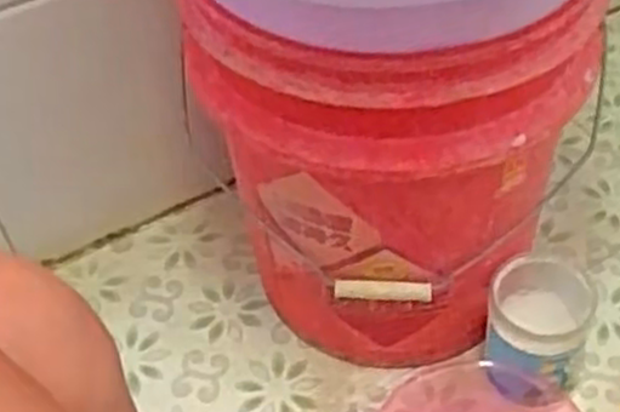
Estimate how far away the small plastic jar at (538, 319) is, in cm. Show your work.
Opposite edges: (535, 254), (535, 401)
Real size ≈ 12.4 cm
Apparent size = 401 - 254 = 147 px
Focal length ≈ 910 px
Distance = focal length · real size / apparent size = 910 · 12.4 / 147 = 76.8 cm
